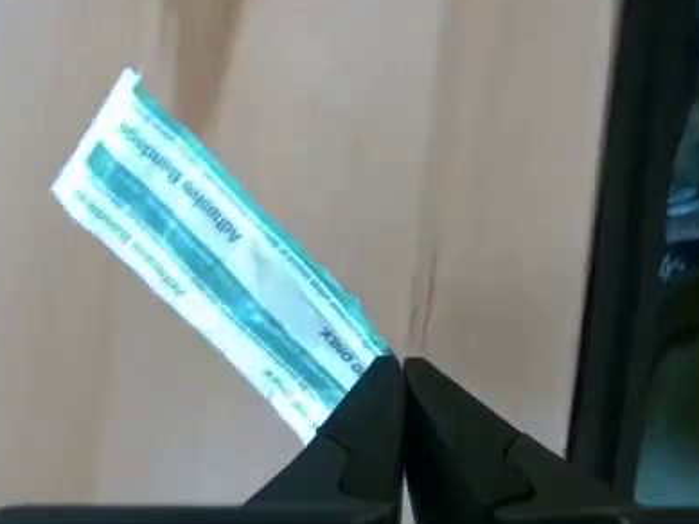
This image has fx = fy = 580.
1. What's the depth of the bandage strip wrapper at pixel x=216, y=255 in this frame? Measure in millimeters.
109 mm
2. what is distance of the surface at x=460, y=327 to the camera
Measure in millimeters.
171 mm
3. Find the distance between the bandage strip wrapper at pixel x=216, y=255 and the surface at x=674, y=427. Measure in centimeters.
46 cm
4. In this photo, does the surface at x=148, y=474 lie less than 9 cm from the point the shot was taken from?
No
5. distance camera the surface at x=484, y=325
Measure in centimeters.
17 cm
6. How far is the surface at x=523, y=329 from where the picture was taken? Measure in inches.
7 in
